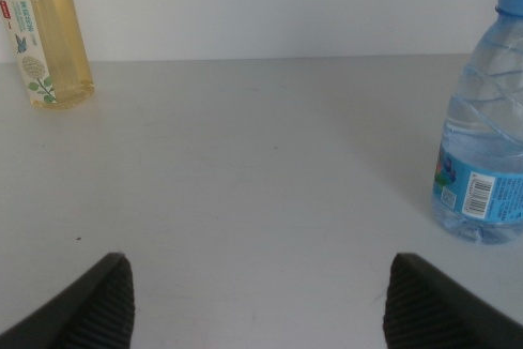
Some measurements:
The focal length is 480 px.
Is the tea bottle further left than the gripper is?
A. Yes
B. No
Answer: A
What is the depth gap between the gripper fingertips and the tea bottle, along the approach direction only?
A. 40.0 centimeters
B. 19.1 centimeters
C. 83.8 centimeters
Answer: A
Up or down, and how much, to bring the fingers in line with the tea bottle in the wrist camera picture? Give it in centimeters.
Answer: up: 1.1 centimeters
